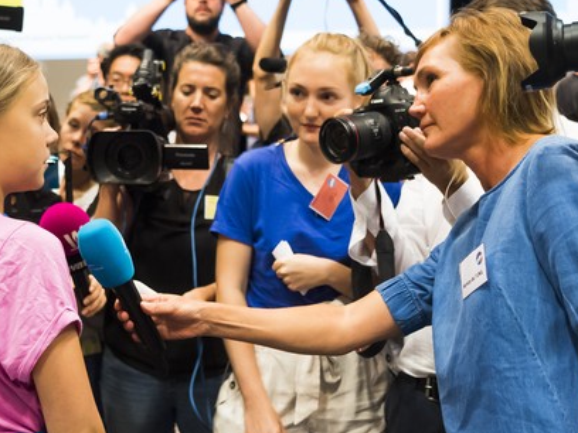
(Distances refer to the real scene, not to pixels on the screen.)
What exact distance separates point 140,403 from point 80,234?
1227 mm

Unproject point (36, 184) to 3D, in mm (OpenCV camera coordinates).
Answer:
(-381, -48, 1582)

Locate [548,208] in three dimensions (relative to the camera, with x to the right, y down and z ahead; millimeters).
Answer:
(342, -10, 1384)

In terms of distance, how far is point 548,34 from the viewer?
1.38 meters

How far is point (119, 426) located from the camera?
2.69 metres

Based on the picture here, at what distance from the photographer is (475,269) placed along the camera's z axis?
1.48 metres

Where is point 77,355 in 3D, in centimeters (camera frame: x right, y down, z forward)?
(-29, 19, 141)

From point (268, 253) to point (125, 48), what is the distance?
4.53ft

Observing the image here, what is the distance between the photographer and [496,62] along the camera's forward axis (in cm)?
158

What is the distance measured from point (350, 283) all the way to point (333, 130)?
1.38 feet

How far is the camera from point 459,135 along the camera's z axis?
1601 mm

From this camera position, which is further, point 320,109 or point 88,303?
point 320,109

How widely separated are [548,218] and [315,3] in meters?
3.86

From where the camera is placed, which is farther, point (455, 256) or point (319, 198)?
point (319, 198)

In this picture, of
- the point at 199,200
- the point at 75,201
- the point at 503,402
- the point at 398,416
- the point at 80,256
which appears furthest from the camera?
the point at 75,201

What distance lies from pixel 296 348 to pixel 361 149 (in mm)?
394

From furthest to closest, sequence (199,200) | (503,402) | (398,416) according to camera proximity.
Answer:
(199,200) → (398,416) → (503,402)

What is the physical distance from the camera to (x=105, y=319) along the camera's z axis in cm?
276

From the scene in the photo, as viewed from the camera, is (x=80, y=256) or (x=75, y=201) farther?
(x=75, y=201)

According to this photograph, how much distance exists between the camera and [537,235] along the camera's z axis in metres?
1.41

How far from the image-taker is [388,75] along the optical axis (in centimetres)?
212

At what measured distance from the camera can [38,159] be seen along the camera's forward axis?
61.0 inches

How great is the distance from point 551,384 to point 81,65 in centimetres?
461
